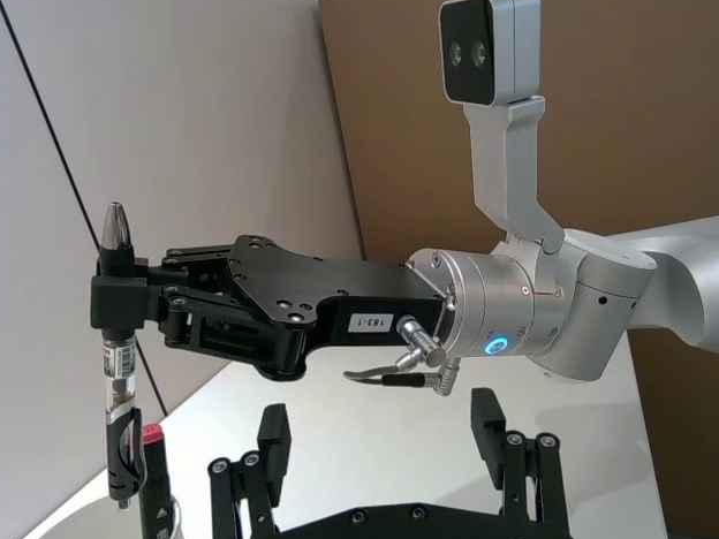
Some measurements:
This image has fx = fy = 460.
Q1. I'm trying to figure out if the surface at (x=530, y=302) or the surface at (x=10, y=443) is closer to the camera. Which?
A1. Going with the surface at (x=530, y=302).

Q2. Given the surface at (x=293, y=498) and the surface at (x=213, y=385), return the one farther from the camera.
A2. The surface at (x=213, y=385).

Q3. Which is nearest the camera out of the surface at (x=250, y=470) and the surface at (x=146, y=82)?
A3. That's the surface at (x=250, y=470).

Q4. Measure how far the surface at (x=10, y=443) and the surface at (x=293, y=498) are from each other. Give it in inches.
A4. 9.9 inches

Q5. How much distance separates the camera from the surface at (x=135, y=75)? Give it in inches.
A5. 19.8 inches from the camera.

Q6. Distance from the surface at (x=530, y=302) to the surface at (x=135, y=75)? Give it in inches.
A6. approx 19.3 inches

